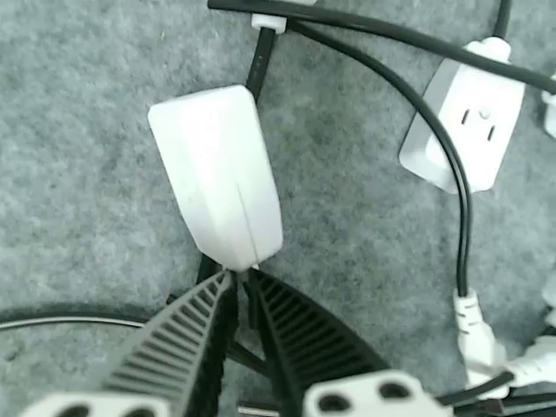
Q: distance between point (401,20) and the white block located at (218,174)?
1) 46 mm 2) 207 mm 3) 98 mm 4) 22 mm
3) 98 mm
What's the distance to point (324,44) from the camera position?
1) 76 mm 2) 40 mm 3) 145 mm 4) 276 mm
3) 145 mm
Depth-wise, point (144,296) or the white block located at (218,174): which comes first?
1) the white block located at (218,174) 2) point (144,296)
1) the white block located at (218,174)
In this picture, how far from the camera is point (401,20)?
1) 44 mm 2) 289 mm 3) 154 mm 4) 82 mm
3) 154 mm
